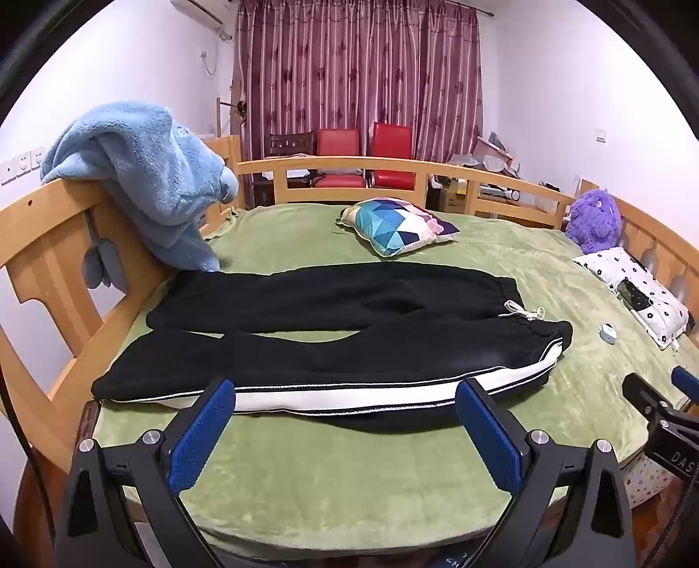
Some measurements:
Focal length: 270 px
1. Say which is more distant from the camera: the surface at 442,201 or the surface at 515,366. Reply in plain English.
Between the surface at 442,201 and the surface at 515,366, the object deeper in the scene is the surface at 442,201.
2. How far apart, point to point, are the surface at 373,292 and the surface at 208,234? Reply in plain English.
The actual distance between the surface at 373,292 and the surface at 208,234 is close to 71.8 cm.
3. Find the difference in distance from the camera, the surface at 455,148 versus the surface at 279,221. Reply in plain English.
Relative to the surface at 279,221, the surface at 455,148 is further back by 112.7 cm.
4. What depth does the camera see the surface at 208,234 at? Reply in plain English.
The camera sees the surface at 208,234 at a depth of 93.2 cm.
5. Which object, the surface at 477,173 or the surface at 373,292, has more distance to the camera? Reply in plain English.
Of the surface at 477,173 and the surface at 373,292, the more remote from the camera is the surface at 477,173.
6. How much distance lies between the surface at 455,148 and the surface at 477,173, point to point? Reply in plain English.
A string stretched from the surface at 455,148 to the surface at 477,173 would measure 149.3 cm.
